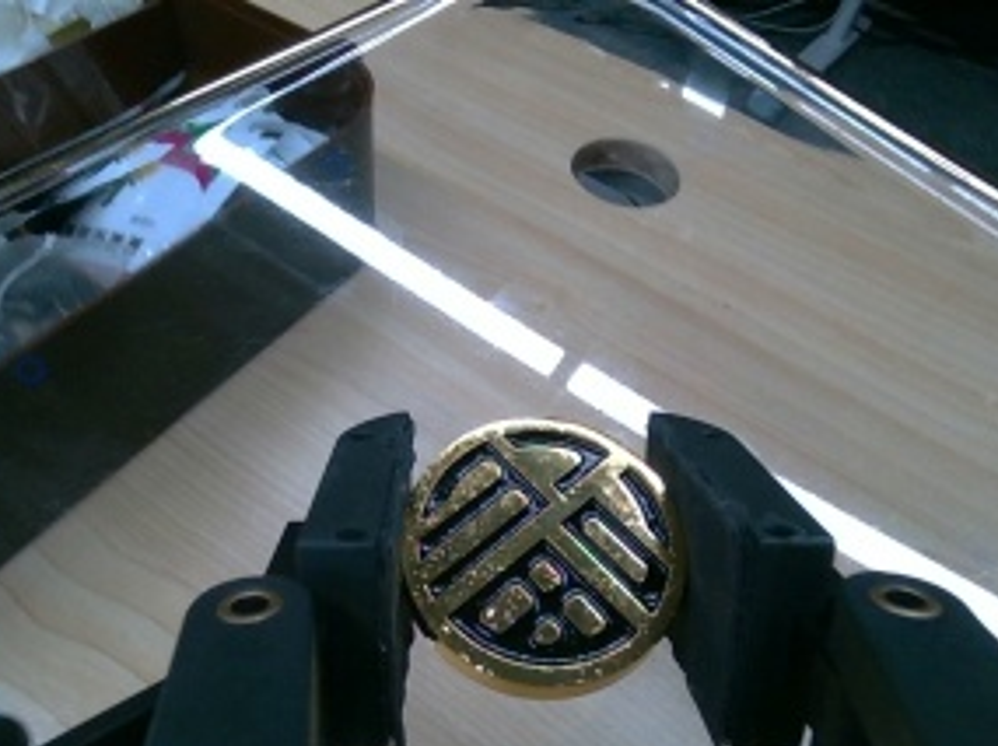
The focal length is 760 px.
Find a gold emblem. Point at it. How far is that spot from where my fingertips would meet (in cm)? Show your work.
Where the fingertips would meet: pixel (524, 464), depth ≈ 11.2 cm
Gold emblem: pixel (541, 565), depth ≈ 8.3 cm
Ahead = object depth - fingertip depth = 8.3 - 11.2 = -2.9 cm
Right of the fingertips ≈ -0.1 cm
Down from the fingertips ≈ 0.9 cm
Total distance = sqrt(ahead^2 + right^2 + down^2) = sqrt((-2.9)^2 + (-0.1)^2 + 0.9^2) = 3.0 cm
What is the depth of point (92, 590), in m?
0.216
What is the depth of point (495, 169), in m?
0.341
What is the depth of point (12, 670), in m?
0.202
